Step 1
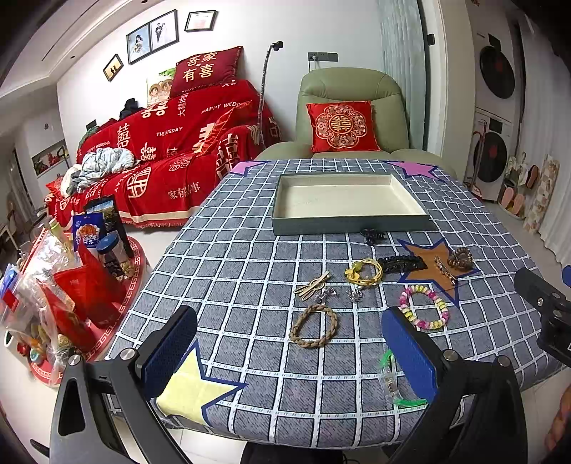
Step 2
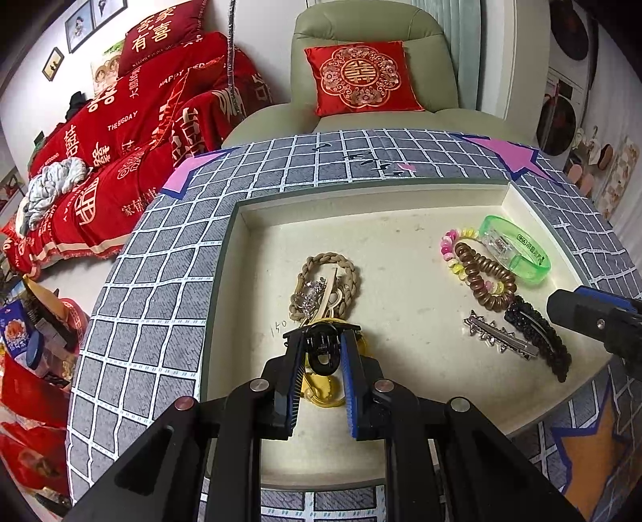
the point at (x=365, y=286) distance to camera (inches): 7
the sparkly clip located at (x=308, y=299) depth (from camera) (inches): 7
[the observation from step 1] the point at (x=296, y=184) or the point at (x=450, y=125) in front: point at (x=296, y=184)
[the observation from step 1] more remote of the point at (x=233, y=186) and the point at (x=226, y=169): point at (x=226, y=169)
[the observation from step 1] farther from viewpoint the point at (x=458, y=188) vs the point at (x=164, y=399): point at (x=458, y=188)
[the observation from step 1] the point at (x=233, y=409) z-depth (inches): 6
